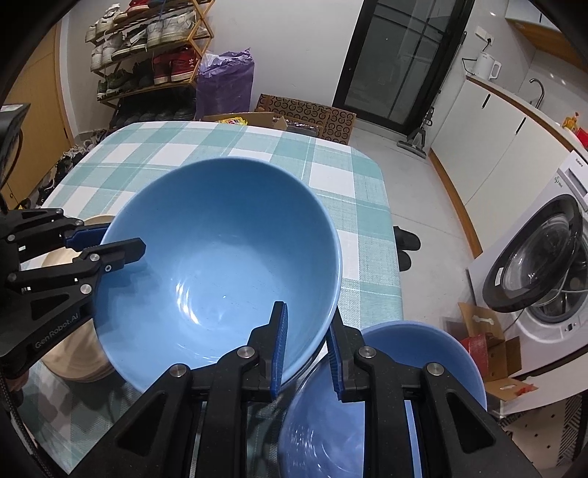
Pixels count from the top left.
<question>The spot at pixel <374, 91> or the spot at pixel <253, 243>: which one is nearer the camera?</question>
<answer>spot at pixel <253, 243></answer>
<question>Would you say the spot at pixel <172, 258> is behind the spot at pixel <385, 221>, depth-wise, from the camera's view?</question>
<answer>Nope</answer>
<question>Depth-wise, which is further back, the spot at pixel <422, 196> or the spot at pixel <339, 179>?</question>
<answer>spot at pixel <422, 196></answer>
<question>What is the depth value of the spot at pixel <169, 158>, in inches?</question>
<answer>13</answer>
